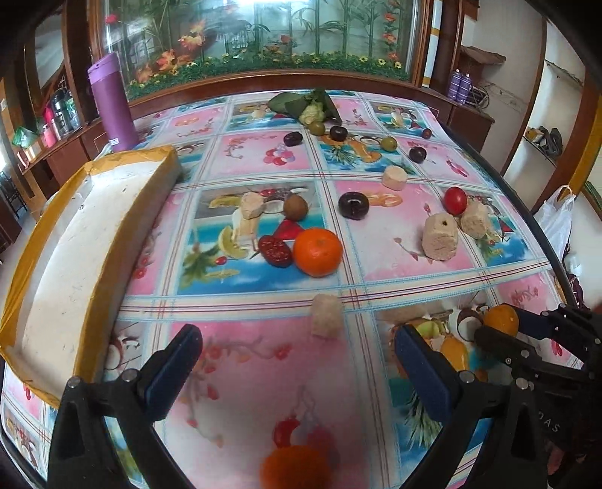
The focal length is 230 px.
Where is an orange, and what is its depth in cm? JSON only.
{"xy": [316, 248], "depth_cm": 15.5}
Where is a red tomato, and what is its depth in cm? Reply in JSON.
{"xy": [454, 197], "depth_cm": 20.6}
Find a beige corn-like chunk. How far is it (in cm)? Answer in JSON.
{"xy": [440, 236], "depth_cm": 16.1}
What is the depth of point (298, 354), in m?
0.14
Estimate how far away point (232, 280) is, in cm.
16.9
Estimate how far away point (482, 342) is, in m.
0.12
